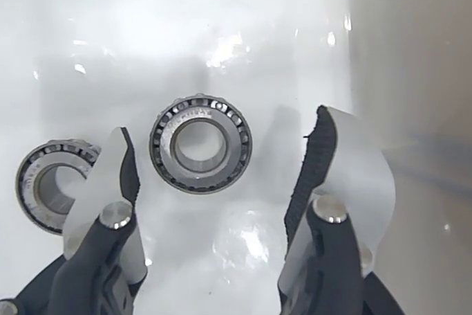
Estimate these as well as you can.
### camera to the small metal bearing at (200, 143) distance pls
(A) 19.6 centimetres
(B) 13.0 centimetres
(B) 13.0 centimetres

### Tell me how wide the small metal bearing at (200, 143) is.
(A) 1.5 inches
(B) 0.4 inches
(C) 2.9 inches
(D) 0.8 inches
(A) 1.5 inches

